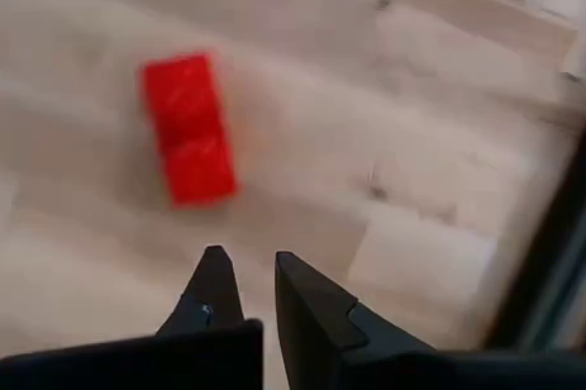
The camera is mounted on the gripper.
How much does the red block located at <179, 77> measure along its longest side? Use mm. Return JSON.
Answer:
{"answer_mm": 58}
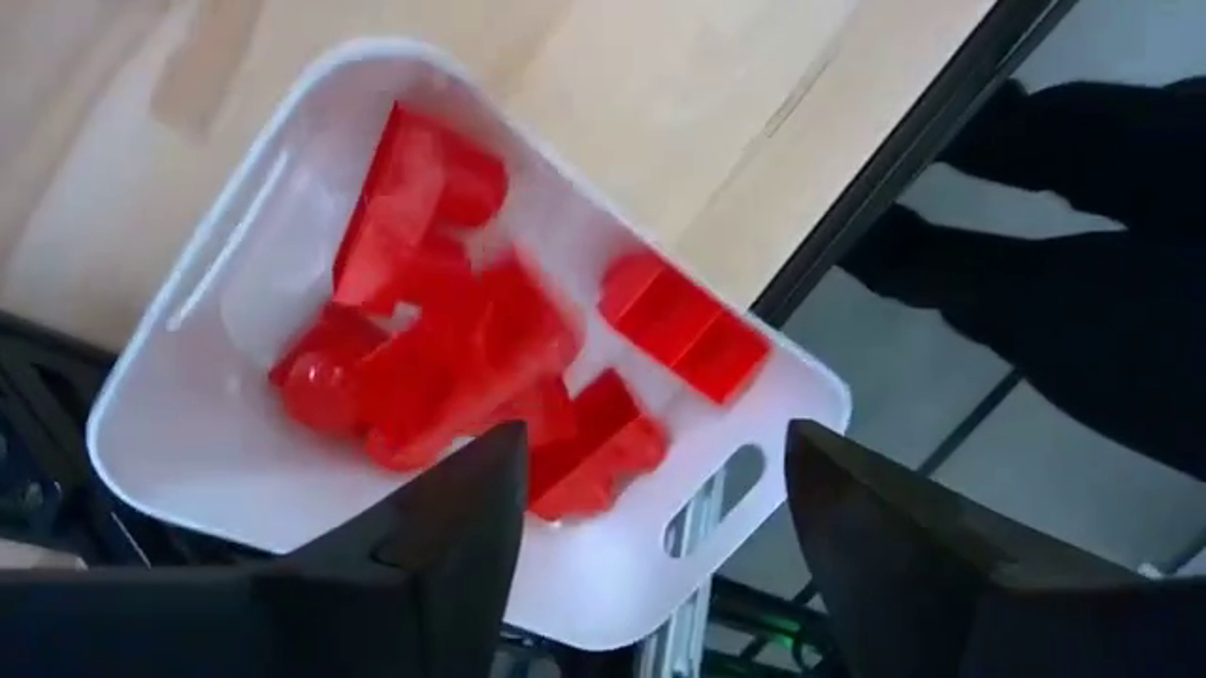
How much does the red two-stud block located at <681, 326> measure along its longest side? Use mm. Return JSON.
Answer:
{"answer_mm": 68}
